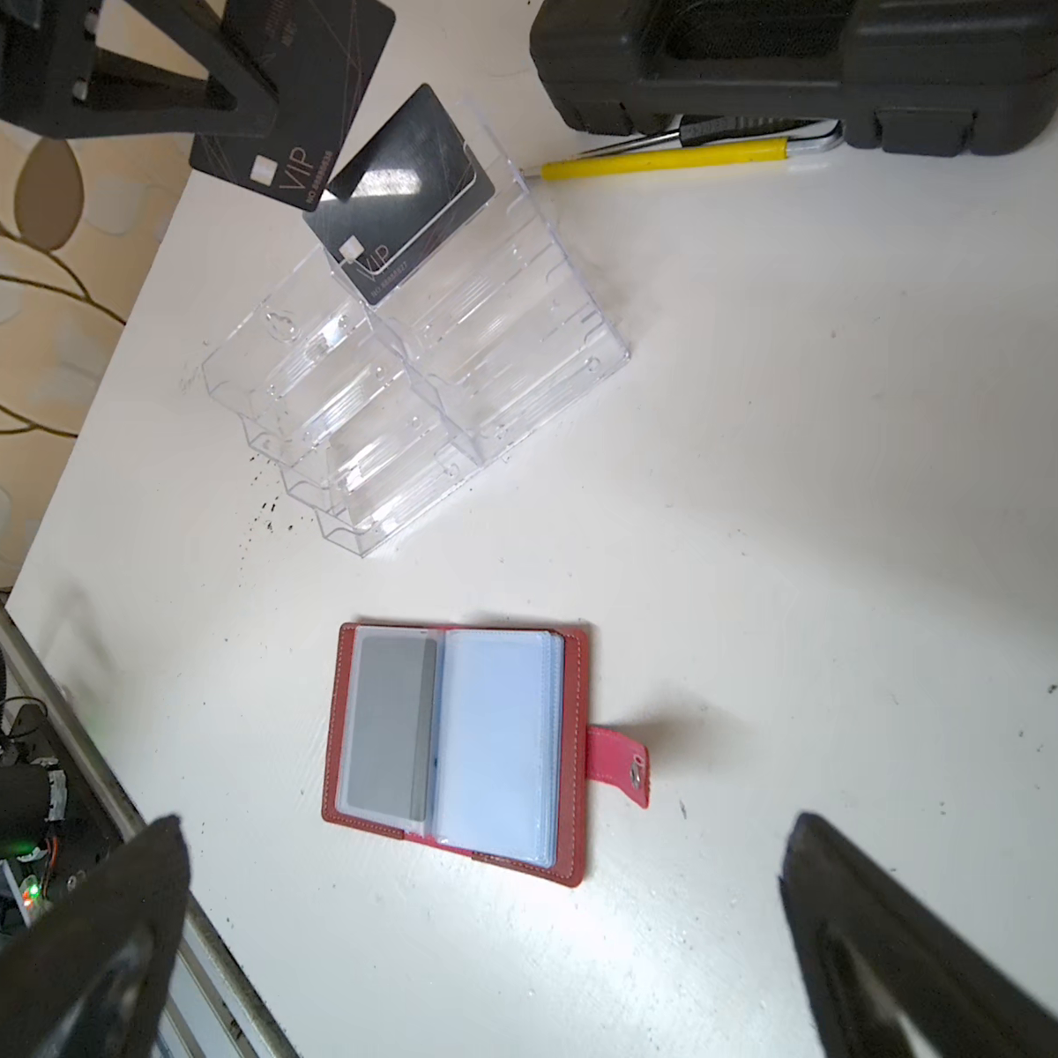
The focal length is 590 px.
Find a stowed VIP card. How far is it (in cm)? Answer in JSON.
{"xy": [413, 185], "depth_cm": 27.7}
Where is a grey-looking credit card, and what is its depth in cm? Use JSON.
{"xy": [395, 659], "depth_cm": 32.6}
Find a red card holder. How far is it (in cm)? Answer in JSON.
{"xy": [600, 755], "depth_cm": 26.2}
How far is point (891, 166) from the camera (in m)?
0.259
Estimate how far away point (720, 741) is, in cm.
24.2
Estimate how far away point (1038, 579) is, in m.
0.204
